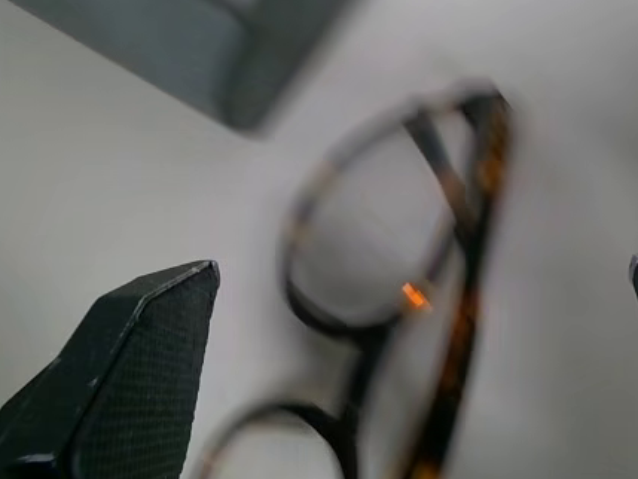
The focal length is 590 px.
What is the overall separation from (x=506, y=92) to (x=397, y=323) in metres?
0.061

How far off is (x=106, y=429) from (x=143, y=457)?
10 millimetres

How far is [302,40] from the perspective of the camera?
5.98 inches

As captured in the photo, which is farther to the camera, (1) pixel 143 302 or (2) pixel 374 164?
(2) pixel 374 164

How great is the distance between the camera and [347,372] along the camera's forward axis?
128mm

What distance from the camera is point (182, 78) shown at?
0.145 meters

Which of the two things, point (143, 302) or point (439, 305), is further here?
point (439, 305)

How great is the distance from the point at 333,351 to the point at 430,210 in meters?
0.039

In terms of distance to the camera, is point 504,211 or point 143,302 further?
point 504,211

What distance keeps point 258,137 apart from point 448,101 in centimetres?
4.9

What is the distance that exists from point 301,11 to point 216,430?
102 mm

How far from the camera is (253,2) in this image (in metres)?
0.133

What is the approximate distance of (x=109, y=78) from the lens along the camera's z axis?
0.172 meters

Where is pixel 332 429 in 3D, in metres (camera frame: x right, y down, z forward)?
(0.003, 0.040, 0.125)

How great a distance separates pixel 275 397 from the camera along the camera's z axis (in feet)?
0.427

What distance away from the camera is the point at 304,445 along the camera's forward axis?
0.412 feet

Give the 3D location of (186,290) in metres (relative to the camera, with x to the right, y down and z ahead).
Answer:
(-0.019, 0.008, 0.088)

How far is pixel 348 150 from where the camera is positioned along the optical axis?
145 millimetres

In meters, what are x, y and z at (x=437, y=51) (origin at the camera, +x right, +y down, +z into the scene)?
(0.030, -0.048, 0.147)

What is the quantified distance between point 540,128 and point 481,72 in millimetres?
21

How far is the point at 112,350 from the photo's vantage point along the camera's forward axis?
6.8 centimetres
